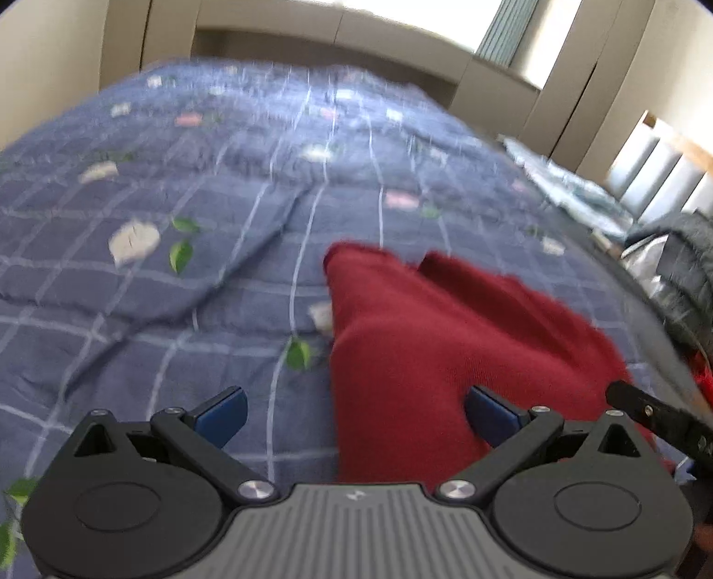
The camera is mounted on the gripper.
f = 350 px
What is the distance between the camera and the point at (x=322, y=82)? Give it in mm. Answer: Approx. 917 mm.
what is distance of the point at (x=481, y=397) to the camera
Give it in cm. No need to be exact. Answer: Approx. 12 cm.
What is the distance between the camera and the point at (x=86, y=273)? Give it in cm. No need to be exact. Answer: Approx. 20 cm.
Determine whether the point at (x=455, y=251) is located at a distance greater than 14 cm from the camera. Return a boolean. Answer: True
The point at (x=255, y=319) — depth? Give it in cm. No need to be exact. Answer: Approx. 22 cm.
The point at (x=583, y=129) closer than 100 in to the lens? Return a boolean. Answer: True
